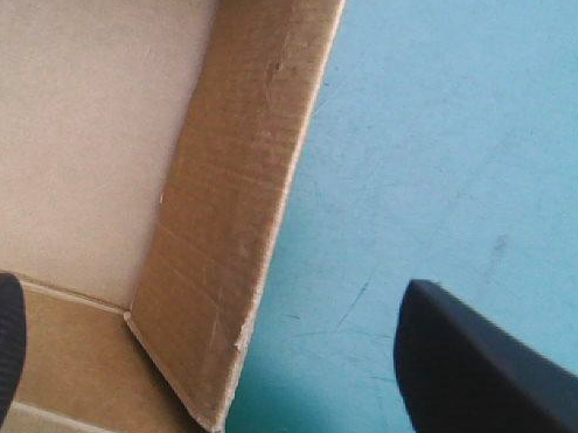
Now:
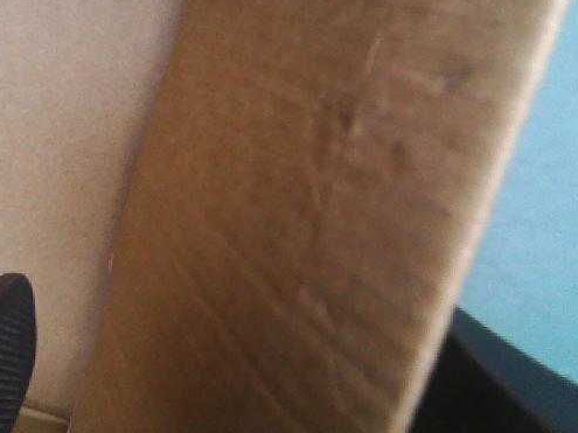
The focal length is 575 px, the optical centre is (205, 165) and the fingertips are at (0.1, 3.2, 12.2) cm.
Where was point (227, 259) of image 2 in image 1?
[232, 143]
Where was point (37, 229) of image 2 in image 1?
[115, 187]
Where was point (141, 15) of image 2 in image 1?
[181, 64]
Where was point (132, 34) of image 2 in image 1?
[175, 74]
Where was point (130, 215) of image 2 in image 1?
[174, 166]
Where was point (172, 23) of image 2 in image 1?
[197, 68]
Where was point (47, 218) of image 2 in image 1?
[121, 182]
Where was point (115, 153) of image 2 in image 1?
[163, 141]
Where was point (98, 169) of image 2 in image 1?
[154, 151]
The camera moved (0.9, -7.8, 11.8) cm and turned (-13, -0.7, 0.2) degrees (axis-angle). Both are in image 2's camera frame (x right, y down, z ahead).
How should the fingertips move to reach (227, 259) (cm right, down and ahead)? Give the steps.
Same point in image 1: (232, 143)
Lens distortion: small
Corrected for the turn = (232, 143) rotated by (13, 0.7, -0.2) degrees = (240, 9)
Disparity in y = 9 - 259 = -250 px
Pixels from centre = 9 - 165 = -156 px
Depth = (focal length * move down - pixels from centre * move ahead) / disparity = (575 * (-7.8) - (-156) * 11.8) / (-250) = (-4485 - (-1840.8)) / (-250) = -2644.2 / (-250) = 10.6 cm
Right of the camera = (x - centre x) * depth / focal length = (227 - 205) * 10.6 / 575 = 0.4 cm
Down from the camera = (y - centre y) * depth / focal length = (259 - 165) * 10.6 / 575 = 1.7 cm
From the fingertips = (right, down, depth) - fingertips = (0.4, 1.7, 10.6) - (0.1, 3.2, 12.2) = (0.3, -1.5, -1.6) cm
If I closed now, would that point be between the fingertips? no
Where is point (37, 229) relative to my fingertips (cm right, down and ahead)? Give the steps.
Same point in image 1: (115, 187)
Lens distortion: small
Corrected for the turn = (115, 187) rotated by (13, 0.7, -0.2) degrees = (121, 56)
Disparity in y = 56 - 229 = -173 px
Pixels from centre = 56 - 165 = -109 px
Depth = (focal length * move down - pixels from centre * move ahead) / disparity = (575 * (-7.8) - (-109) * 11.8) / (-173) = (-4485 - (-1286.2)) / (-173) = -3198.8 / (-173) = 18.5 cm
Right of the camera = (x - centre x) * depth / focal length = (37 - 205) * 18.5 / 575 = -5.4 cm
Down from the camera = (y - centre y) * depth / focal length = (229 - 165) * 18.5 / 575 = 2.1 cm
From the fingertips = (right, down, depth) - fingertips = (-5.4, 2.1, 18.5) - (0.1, 3.2, 12.2) = (-5.5, -1.1, 6.3) cm
If I closed now, would that point be between the fingertips? no
